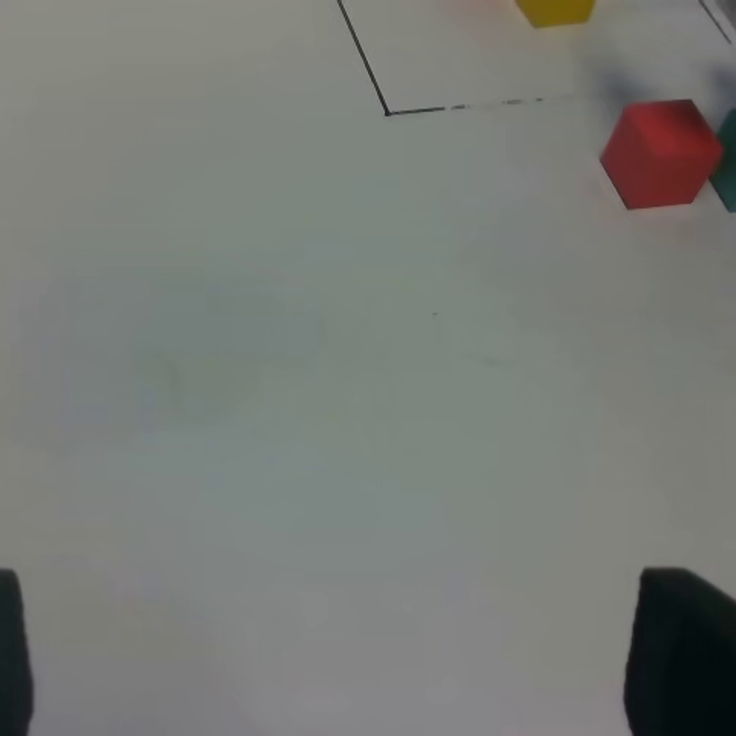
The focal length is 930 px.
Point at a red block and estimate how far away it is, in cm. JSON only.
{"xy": [663, 152], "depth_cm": 45.5}
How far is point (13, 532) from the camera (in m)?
0.356
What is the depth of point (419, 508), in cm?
37.4
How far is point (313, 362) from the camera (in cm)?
41.2
